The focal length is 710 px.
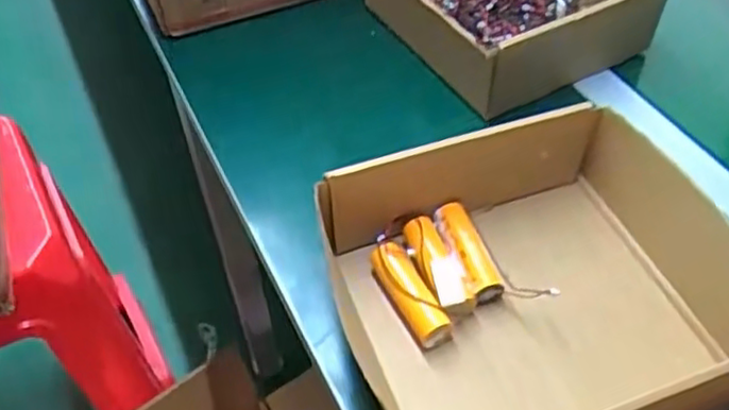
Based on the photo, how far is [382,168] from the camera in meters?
0.448

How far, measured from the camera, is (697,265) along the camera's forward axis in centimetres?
48.7

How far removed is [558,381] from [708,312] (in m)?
0.126

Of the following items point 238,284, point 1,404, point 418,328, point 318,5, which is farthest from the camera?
point 1,404

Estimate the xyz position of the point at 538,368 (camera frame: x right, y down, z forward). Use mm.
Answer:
(107, 100, 438)

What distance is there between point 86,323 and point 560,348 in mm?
593

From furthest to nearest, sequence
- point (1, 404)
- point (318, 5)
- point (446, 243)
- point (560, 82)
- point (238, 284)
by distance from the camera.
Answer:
point (1, 404), point (238, 284), point (318, 5), point (560, 82), point (446, 243)

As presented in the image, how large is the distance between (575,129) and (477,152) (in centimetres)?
7.5

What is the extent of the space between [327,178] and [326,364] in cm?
11.6

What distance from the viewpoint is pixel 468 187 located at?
1.599 feet

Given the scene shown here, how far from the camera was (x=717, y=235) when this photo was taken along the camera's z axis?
0.476 m

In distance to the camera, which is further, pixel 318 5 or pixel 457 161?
pixel 318 5

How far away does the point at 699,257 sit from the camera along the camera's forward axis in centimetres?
48.6

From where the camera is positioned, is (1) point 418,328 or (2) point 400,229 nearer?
(1) point 418,328

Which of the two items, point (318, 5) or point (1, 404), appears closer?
point (318, 5)

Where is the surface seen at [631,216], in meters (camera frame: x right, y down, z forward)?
(0.188, 0.008, 0.502)

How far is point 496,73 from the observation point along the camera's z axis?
1.775ft

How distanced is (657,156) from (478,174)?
120mm

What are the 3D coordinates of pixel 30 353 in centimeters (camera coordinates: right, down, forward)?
(-64.2, 28.5, 137.1)

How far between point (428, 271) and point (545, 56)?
0.216 metres

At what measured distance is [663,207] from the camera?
0.490m

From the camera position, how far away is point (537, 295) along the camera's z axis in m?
0.437

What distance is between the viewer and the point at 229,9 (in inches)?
26.39
